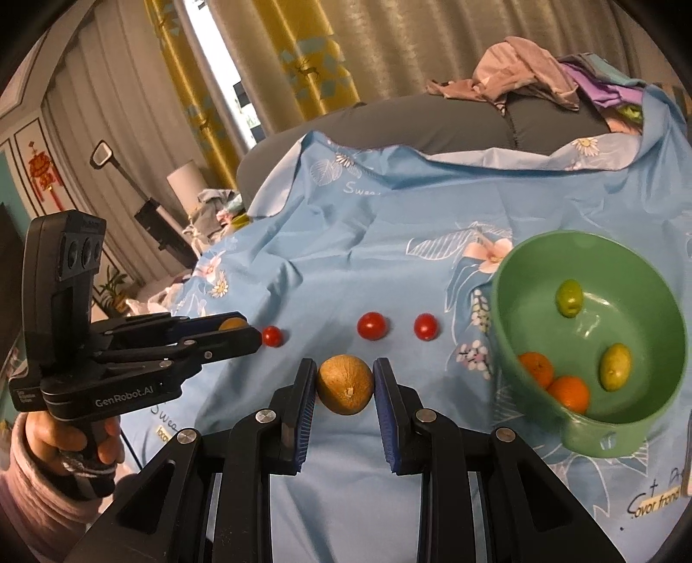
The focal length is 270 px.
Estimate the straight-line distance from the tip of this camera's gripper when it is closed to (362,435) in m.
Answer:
0.113

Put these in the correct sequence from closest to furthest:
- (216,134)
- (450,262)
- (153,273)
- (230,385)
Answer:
(230,385) < (450,262) < (216,134) < (153,273)

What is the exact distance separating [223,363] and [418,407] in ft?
1.076

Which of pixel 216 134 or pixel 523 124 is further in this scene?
pixel 216 134

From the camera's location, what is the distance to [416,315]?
0.986 ft

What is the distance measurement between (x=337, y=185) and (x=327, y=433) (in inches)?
21.48

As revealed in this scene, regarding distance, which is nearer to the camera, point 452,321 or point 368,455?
point 368,455

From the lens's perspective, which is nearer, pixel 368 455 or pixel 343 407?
pixel 343 407

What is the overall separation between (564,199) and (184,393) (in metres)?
0.662

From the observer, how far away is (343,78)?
2.586ft

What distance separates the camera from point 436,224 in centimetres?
40.7

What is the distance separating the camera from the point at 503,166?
1.443 feet

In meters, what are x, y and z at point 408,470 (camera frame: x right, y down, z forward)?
(0.019, 0.052, 0.066)

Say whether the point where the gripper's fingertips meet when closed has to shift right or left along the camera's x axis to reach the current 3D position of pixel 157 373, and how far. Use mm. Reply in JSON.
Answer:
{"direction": "left", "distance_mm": 87}

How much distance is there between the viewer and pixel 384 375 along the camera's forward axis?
105 mm

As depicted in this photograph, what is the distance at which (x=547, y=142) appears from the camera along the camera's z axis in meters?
0.378

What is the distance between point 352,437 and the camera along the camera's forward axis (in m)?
0.201

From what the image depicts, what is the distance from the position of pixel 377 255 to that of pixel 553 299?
0.784 feet

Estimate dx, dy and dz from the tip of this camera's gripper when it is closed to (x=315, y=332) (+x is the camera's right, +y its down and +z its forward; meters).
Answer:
(-0.038, 0.008, 0.205)

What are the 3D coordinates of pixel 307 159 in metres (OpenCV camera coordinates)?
(-0.092, -0.340, 0.593)

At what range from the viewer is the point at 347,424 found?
9.01 inches

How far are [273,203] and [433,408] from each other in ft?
2.176

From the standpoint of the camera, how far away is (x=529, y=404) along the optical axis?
14.4cm

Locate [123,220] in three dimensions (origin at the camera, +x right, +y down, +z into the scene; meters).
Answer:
(-1.656, -0.578, 1.426)

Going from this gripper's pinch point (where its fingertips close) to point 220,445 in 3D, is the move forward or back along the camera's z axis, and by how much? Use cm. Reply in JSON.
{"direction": "back", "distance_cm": 6.2}

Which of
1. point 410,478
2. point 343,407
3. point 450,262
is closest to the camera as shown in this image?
point 343,407

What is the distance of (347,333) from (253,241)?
0.366 m
